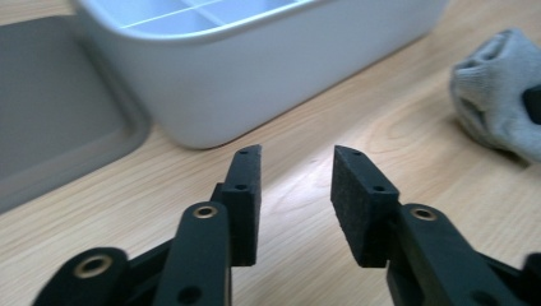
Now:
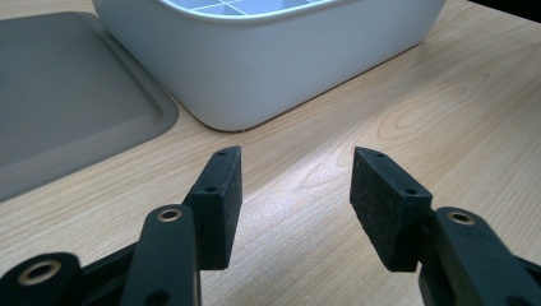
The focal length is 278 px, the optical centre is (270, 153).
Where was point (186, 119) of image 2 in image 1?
[159, 134]
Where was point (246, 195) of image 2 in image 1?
hidden
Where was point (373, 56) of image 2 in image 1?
[368, 55]
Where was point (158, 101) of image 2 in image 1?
[132, 114]
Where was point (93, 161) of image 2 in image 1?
[57, 185]
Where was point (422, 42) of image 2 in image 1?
[431, 32]
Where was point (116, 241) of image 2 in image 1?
hidden
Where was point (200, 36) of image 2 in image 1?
[148, 55]
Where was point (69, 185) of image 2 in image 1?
[29, 213]
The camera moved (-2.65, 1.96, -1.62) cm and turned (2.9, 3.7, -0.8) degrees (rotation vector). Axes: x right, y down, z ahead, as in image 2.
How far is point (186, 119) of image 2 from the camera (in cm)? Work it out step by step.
In image 1: (159, 134)
Lens distortion: small
With the camera's turn undone = (159, 134) rotated by (-2.9, -3.7, 0.8) degrees = (138, 146)
Disparity in x = 138 - 186 = -48 px
Pixels from centre = 138 - 270 = -132 px
Depth = (focal length · move right - pixels from centre · move ahead) / disparity = (278 · (-2.65) - (-132) · (-1.62)) / (-48) = (-736.7 - 213.84) / (-48) = -950.54 / (-48) = 19.8 cm
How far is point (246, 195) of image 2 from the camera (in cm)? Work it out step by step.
In image 1: hidden, so can't triangulate
Depth by eye ≈ 15.6 cm
